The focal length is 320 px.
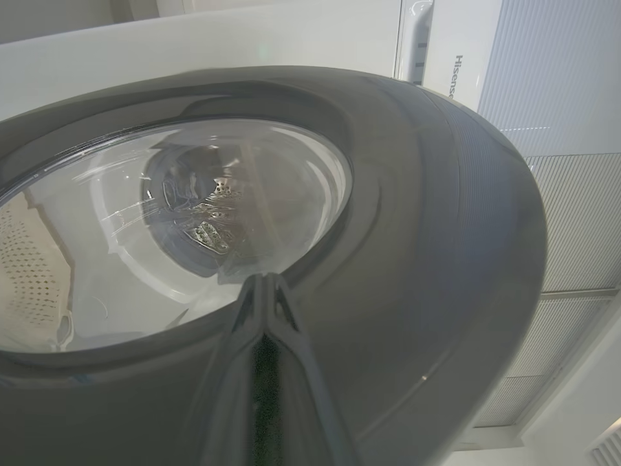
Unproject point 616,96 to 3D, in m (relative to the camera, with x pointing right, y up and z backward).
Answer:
(1.112, 0.499, -1.219)

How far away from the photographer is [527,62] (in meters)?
1.119

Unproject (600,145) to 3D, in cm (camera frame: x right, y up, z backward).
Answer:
(115.0, 35.0, -134.7)

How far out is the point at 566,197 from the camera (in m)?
1.482

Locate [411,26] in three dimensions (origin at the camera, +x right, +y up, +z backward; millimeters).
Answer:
(106, 219, -341)

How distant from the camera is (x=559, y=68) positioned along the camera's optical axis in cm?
114.4

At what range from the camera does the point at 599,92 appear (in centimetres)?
120.5

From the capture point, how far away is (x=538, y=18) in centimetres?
103.4

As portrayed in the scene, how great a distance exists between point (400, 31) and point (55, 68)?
0.397 metres

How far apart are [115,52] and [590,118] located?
5.258 ft

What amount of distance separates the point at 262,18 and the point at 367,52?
0.387 ft

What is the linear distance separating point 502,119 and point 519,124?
0.081 m

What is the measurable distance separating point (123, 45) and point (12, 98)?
0.173 meters

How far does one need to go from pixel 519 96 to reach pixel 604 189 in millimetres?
622

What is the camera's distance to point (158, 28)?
32.0 centimetres

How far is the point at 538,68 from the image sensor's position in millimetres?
1136

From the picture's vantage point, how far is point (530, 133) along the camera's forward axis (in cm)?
129.1

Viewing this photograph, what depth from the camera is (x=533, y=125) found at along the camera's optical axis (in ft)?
4.175
